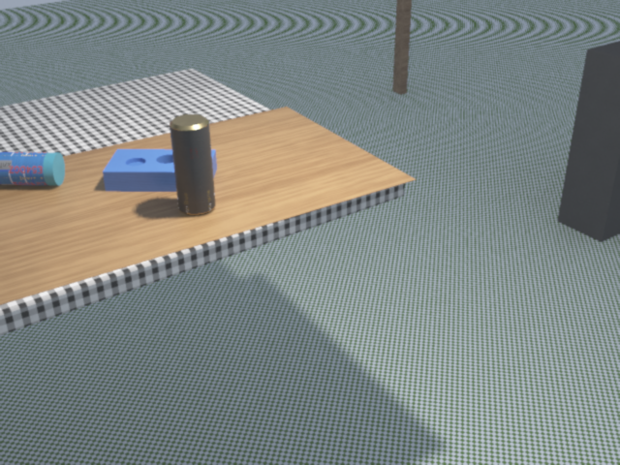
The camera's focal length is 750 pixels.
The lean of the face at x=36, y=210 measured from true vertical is 90 deg.
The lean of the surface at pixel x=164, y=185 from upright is 0 deg.
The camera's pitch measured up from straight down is 61 deg.
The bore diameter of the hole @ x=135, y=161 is 3.1 centimeters.
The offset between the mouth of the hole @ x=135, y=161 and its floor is 0.7 centimeters.
